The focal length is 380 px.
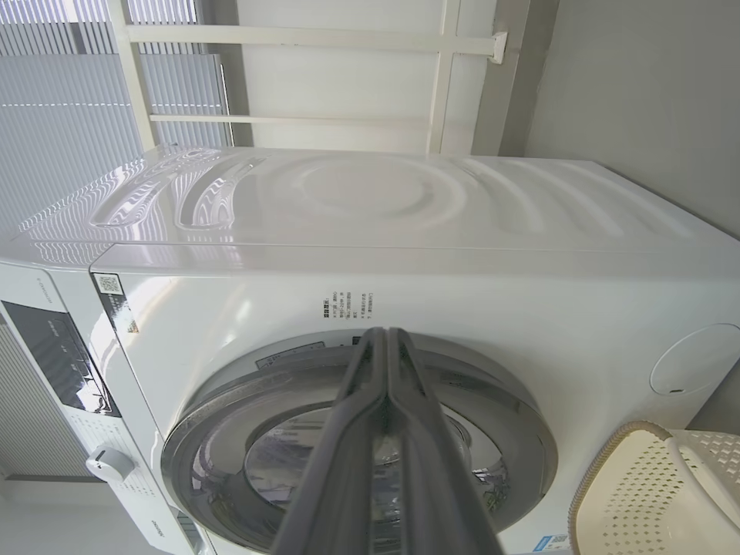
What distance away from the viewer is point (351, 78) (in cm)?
97.0

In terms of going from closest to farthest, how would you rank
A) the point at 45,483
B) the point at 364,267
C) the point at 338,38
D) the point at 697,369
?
the point at 364,267 → the point at 697,369 → the point at 338,38 → the point at 45,483

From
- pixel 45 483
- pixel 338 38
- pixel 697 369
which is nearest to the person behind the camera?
pixel 697 369

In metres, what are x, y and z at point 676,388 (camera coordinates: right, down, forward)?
(0.354, 0.129, 0.421)

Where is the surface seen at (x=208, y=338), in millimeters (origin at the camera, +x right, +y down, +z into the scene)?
(-151, 58, 355)

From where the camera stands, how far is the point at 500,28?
87.6 centimetres

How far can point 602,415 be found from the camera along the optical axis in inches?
17.55

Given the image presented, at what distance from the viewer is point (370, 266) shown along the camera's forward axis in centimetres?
32.4

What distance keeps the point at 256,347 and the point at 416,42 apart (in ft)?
2.822

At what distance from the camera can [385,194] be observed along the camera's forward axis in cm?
43.1

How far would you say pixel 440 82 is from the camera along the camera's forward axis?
0.927 meters

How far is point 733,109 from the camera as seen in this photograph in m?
0.426

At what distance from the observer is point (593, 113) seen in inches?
27.40

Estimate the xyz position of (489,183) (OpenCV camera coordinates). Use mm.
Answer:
(151, -119, 476)

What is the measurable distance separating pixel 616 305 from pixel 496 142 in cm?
72.1

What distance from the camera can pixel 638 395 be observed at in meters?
0.424

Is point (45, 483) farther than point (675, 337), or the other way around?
point (45, 483)

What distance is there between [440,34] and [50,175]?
1157mm

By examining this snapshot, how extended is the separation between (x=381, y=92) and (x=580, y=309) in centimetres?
83.9

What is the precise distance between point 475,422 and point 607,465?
0.846 feet

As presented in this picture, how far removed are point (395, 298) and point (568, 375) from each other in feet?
0.718

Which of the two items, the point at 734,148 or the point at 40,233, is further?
the point at 734,148
